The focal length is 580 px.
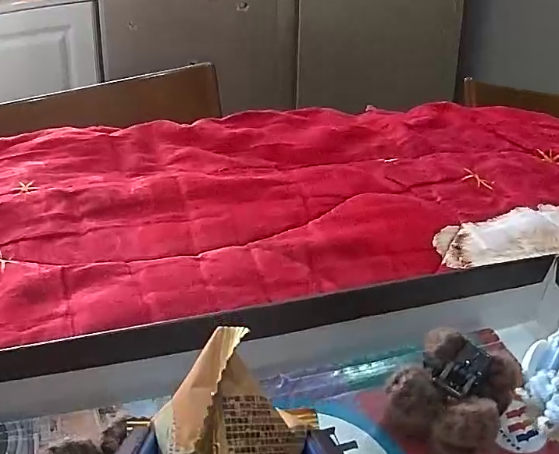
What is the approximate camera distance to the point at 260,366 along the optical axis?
0.235m

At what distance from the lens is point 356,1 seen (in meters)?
1.342

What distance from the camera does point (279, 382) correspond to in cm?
23.3

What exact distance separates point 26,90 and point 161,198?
136.6 cm

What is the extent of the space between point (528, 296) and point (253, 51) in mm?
1154

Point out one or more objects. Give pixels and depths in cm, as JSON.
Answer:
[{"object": "gold pyramid-shaped packet", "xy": [224, 438], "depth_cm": 13.0}, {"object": "brown fuzzy hair clip", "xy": [454, 403], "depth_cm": 19.3}, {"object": "black tray", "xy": [158, 345], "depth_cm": 21.8}]

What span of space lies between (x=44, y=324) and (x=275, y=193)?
0.186m

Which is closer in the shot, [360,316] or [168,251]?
[360,316]

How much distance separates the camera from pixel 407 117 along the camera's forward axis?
561mm

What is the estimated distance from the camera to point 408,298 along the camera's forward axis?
0.833ft

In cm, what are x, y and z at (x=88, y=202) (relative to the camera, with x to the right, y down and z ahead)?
(-12.8, -1.8, 37.8)

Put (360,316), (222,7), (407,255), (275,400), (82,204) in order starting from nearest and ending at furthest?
(275,400), (360,316), (407,255), (82,204), (222,7)

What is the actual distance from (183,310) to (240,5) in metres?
1.133

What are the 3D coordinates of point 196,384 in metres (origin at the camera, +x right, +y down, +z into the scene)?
(-0.020, 0.038, 0.137)

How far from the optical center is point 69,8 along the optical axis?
4.853 feet

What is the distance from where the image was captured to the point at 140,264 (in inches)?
12.60

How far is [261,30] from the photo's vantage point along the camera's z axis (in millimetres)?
1313

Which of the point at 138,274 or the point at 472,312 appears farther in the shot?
the point at 138,274
